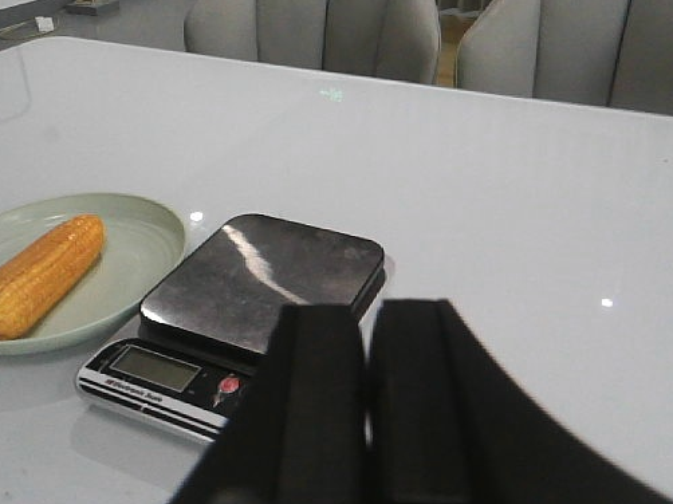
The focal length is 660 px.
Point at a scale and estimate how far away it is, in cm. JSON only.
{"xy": [174, 369], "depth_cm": 41.0}
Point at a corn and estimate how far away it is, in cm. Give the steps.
Pixel: (14, 298)
Edges: (15, 256), (58, 300)
Span in pixels = sqrt((58 - 15)^2 + (300 - 256)^2) = 62 px
Actual span: about 4.4 cm
Distance = focal length * actual span / span in pixels = 660 * 4.4 / 62 = 46.8 cm
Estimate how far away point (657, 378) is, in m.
0.433
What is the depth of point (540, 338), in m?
0.466
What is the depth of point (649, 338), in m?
0.467
